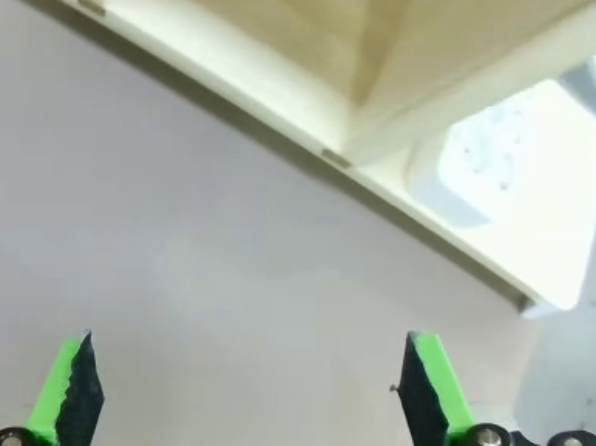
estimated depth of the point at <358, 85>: 0.38 metres.
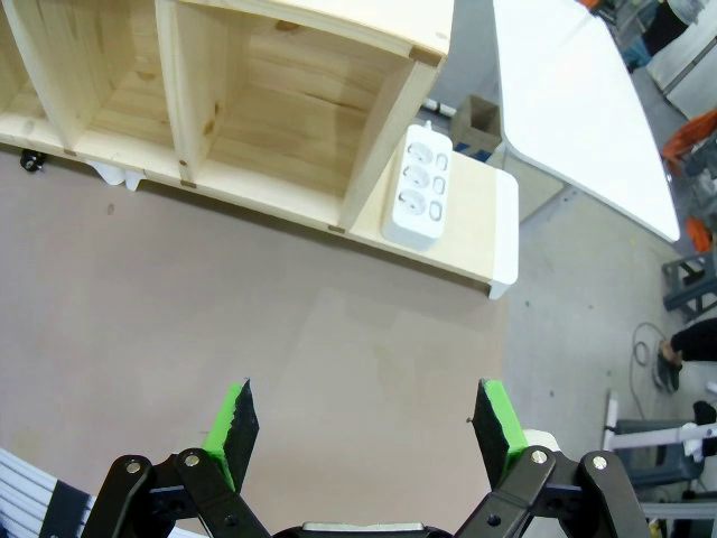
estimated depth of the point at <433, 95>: 1.87 metres.
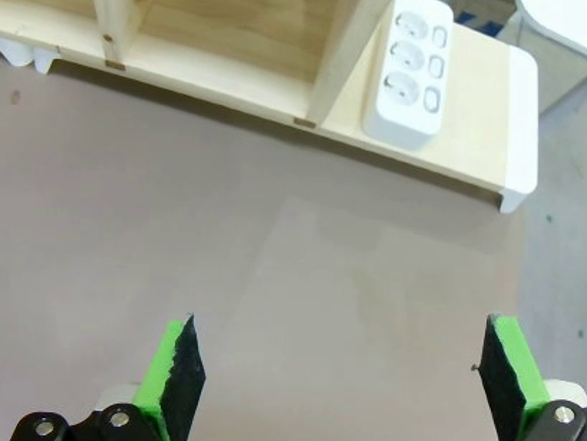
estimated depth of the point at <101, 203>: 0.49 metres.
